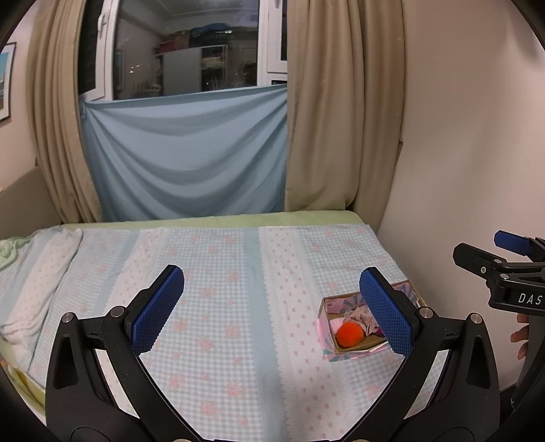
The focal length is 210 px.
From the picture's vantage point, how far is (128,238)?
889mm

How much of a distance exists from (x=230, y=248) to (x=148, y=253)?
38.9 centimetres

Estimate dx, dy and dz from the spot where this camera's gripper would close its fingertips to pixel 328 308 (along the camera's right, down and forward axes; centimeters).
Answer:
(16.7, 24.4, 41.9)

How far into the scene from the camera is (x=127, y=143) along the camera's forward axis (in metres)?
0.878

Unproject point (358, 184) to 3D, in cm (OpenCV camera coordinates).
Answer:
(44.3, -14.7, 100.2)

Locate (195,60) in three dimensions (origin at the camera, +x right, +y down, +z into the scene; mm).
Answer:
(-368, -735, 757)

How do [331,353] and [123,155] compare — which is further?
[123,155]

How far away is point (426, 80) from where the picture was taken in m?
0.567

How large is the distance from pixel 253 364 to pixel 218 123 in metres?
1.024

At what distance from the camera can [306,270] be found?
0.782 meters

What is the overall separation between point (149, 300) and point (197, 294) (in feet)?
2.230

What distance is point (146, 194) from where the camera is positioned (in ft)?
3.467

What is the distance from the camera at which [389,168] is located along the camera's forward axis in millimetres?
915

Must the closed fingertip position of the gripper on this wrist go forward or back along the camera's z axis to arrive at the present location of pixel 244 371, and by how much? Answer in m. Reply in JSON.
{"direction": "forward", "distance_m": 0.321}

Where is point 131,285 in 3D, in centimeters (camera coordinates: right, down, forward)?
(-55.9, 28.7, 65.8)

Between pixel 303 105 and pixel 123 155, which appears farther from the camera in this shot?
pixel 123 155

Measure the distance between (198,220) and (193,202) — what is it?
15.9 centimetres

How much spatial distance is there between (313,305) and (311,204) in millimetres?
546

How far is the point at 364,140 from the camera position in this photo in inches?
34.29

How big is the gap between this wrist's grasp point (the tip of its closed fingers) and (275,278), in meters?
0.656

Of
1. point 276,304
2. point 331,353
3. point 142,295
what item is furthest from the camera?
point 276,304

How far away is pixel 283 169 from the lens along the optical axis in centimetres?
114.0

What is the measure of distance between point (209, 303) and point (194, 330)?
0.117 meters

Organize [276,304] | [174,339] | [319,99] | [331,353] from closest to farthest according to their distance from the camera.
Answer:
[331,353] → [174,339] → [276,304] → [319,99]

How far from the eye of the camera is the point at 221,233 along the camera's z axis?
95.7cm

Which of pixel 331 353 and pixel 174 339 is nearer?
pixel 331 353

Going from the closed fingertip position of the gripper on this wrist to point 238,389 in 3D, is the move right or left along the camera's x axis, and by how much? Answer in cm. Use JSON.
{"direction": "left", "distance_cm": 8.6}
